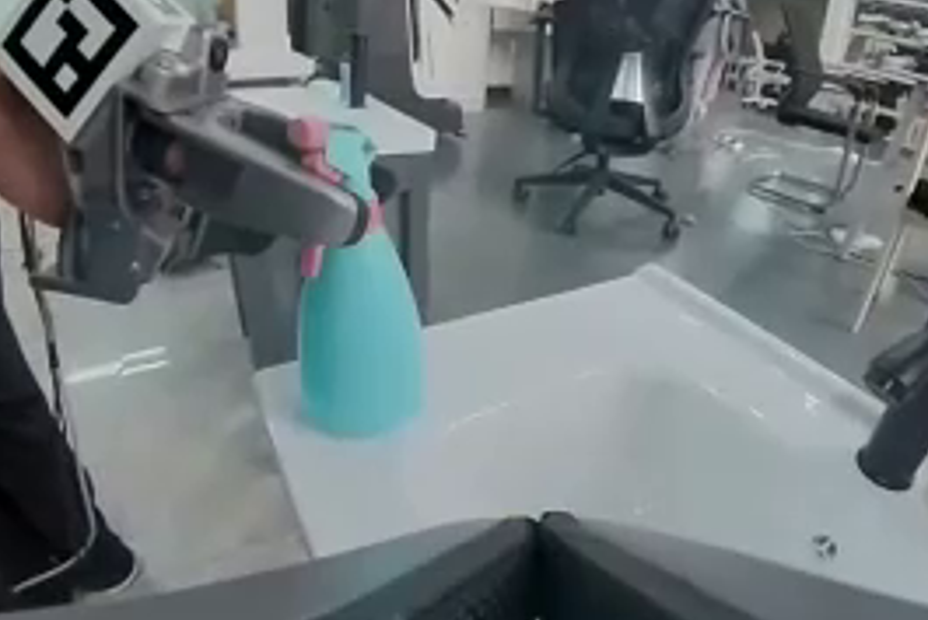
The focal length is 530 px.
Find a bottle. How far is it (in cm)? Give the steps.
Location: (358, 306)
Edges: (307, 279), (405, 276)
Size in pixels = sqrt((405 - 307)**2 + (279 - 276)**2) = 98 px
Real size ~ 5.9 cm
Depth = focal length * real size / size in pixels = 530 * 5.9 / 98 = 31.9 cm
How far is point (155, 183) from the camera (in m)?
0.218
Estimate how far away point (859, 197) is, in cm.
276.5
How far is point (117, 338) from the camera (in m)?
1.607
